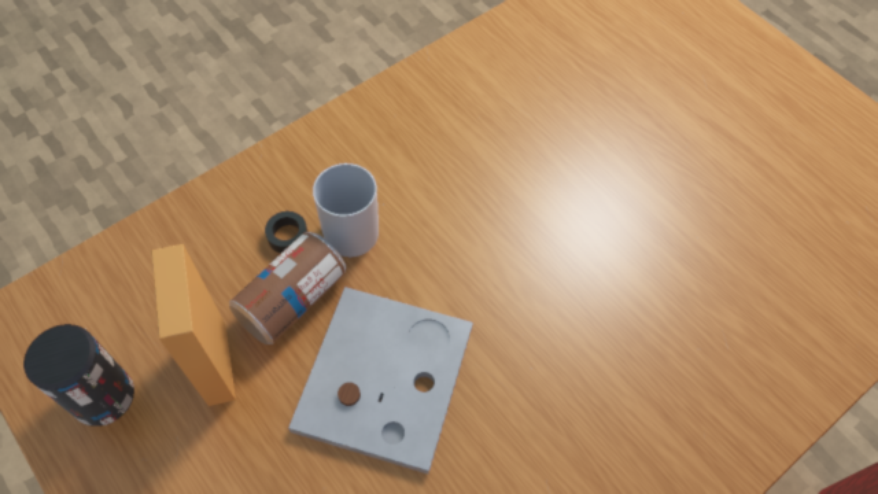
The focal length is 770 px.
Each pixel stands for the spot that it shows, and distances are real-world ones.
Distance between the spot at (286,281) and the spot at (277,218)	121 mm
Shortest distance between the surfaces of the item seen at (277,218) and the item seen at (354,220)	18 mm
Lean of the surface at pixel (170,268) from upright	90°
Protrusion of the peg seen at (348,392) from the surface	8 mm
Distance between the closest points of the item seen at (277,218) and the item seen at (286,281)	10 mm
